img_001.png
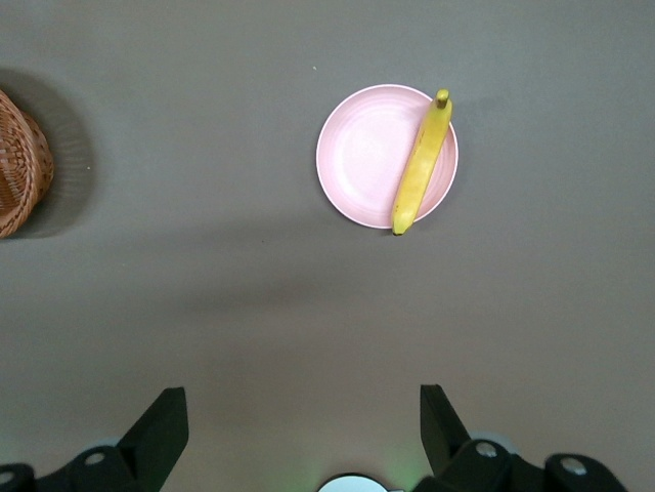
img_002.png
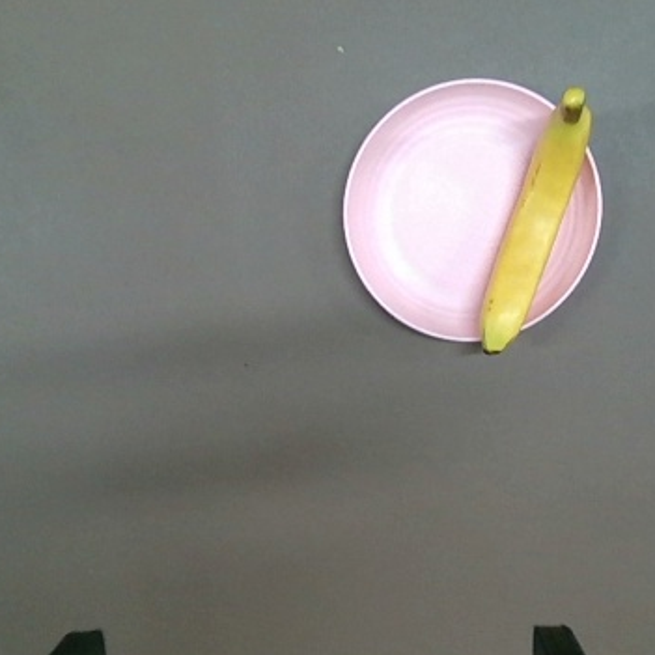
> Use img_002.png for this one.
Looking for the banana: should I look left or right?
right
